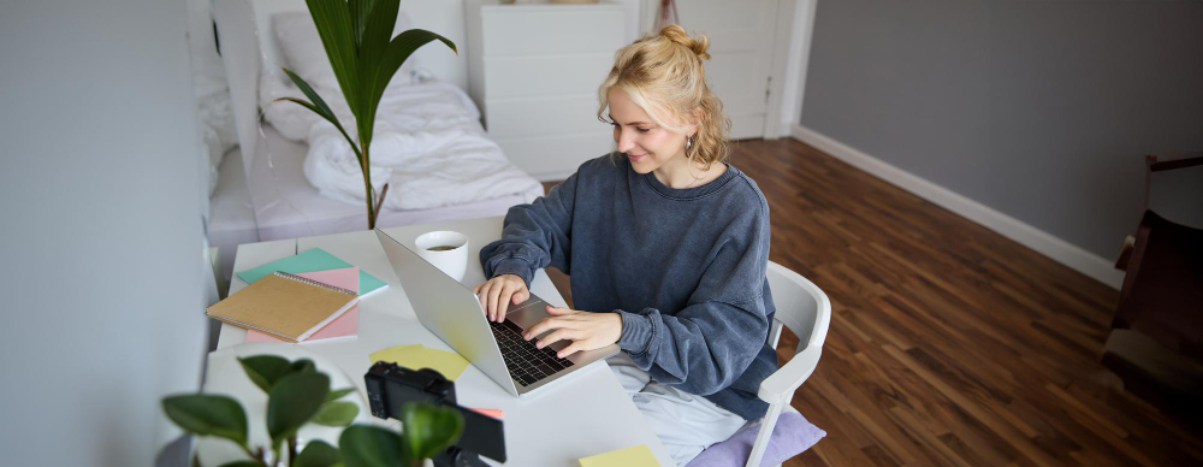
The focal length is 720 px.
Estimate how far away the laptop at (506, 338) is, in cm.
106.1
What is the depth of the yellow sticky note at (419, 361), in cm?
109.6
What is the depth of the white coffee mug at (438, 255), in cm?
134.0
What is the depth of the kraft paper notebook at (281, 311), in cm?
120.2
